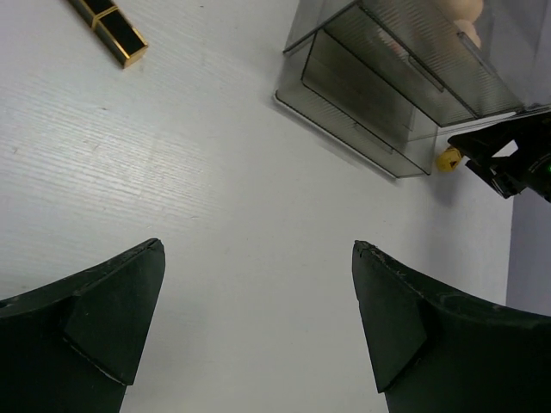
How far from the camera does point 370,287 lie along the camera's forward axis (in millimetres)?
121

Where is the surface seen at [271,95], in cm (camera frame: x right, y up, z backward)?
(0.3, 13.1, -38.5)

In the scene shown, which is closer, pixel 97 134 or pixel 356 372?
pixel 97 134

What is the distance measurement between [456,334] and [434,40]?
34.7cm

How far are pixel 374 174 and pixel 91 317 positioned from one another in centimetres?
44.1

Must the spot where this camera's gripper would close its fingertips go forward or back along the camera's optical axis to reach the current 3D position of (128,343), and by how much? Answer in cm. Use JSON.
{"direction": "back", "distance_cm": 3.6}

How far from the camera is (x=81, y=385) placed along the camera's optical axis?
8.6 cm

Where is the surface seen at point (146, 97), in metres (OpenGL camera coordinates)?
(-0.112, 0.103, -0.308)

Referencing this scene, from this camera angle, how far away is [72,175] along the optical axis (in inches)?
10.77

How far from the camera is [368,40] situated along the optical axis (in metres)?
0.352

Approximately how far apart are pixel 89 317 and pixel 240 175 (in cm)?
27.8

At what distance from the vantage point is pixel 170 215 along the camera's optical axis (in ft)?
1.038

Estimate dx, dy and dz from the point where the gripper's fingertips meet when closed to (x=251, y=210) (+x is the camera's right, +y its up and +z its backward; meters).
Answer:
(-0.013, 0.016, -0.215)

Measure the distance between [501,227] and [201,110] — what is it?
661 millimetres

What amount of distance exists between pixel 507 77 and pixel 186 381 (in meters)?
0.457

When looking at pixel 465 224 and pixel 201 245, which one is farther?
pixel 465 224

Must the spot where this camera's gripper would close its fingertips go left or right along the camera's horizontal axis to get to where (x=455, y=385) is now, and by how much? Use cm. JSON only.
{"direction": "right", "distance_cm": 4.4}

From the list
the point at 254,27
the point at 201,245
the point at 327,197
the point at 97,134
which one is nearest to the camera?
the point at 97,134

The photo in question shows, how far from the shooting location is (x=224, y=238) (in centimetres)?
34.6

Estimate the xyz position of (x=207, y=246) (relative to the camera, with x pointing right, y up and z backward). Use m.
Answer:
(-0.061, -0.036, -0.336)

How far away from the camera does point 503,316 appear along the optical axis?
6.6 cm

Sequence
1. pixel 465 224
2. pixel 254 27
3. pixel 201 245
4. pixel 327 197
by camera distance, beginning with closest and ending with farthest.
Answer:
pixel 201 245 → pixel 254 27 → pixel 327 197 → pixel 465 224

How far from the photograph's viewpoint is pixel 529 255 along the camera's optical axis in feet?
2.372

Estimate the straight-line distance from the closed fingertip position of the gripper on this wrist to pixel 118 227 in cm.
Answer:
18.9

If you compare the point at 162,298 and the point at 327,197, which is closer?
the point at 162,298

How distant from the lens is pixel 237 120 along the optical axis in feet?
1.177

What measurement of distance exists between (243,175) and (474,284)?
20.29 inches
